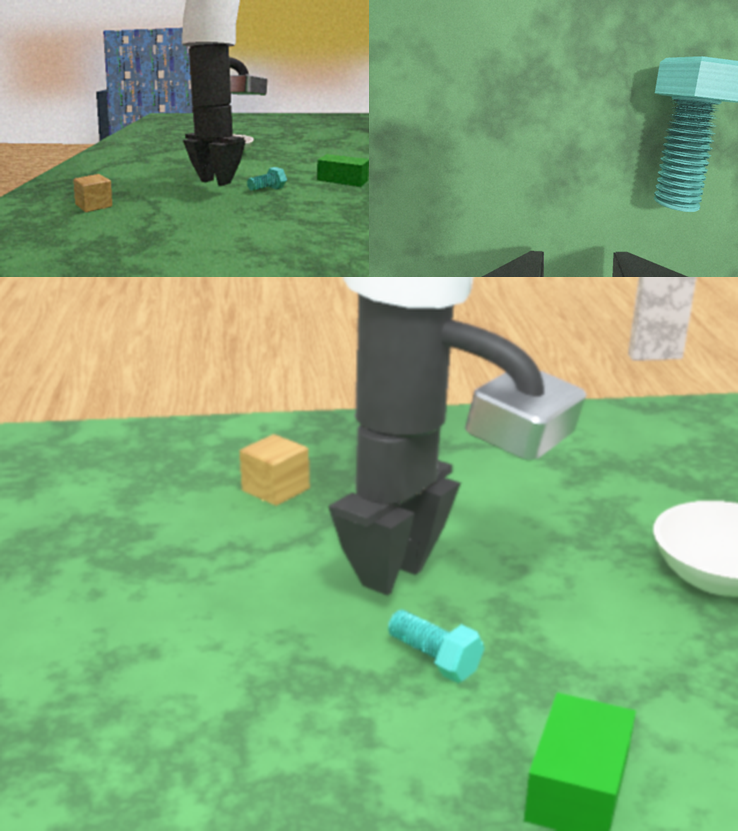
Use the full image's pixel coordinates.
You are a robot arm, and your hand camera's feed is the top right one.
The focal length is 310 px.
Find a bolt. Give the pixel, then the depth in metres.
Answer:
(692, 123), 0.100 metres

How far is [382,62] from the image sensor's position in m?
0.109

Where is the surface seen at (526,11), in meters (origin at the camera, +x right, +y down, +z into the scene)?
(-0.009, -0.045, 0.109)

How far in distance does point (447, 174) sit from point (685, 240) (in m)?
0.099

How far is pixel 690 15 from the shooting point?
113 mm

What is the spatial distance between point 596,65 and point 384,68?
7.6 cm

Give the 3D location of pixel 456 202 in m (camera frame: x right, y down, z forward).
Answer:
(-0.038, 0.025, 0.118)

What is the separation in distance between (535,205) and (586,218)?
2.1 cm

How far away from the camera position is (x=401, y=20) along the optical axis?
107 millimetres

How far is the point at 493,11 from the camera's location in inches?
4.27

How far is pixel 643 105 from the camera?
116mm

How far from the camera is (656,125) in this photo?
0.118 metres

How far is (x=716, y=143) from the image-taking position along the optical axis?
0.120 metres

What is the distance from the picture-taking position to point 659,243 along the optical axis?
12.5 cm
